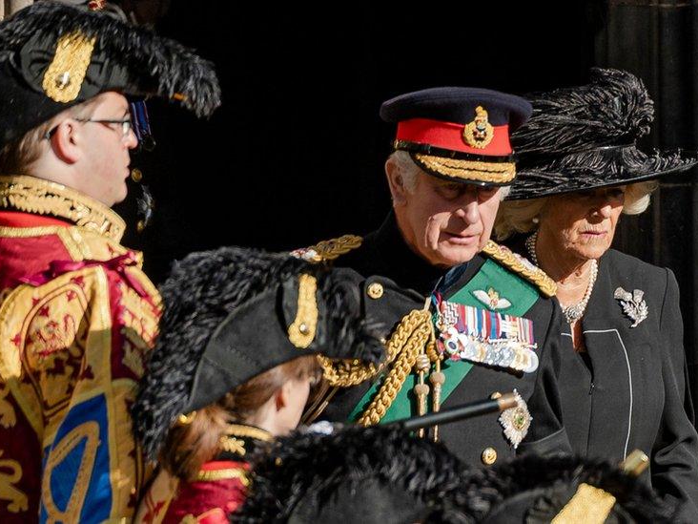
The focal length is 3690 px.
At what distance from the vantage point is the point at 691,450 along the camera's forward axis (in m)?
10.2

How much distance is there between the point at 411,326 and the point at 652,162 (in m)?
2.21

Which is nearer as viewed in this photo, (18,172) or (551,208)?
(18,172)

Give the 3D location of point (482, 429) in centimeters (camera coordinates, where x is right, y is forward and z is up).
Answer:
(31, 851, -39)

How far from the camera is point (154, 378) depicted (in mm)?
6137

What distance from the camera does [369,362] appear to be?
6449mm

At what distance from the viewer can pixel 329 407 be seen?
27.0ft

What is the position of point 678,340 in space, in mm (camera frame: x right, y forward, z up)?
(957, 10710, -227)

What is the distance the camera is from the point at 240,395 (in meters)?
6.21

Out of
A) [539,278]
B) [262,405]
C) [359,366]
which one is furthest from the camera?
[539,278]

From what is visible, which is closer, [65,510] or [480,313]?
[65,510]

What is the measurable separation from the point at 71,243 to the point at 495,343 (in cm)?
190

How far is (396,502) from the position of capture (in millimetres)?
5769

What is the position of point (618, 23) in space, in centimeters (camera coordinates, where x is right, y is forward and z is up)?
(97, 1326, 86)

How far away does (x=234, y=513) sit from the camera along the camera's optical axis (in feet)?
19.4

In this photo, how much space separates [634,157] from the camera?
34.3ft

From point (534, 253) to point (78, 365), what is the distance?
396cm

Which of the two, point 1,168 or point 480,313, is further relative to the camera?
point 480,313

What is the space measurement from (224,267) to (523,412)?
2.42 m

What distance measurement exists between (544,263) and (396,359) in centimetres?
207

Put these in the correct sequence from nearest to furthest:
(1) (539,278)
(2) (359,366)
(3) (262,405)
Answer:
1. (3) (262,405)
2. (2) (359,366)
3. (1) (539,278)

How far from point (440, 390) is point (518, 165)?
2058mm

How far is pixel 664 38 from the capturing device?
43.4 ft
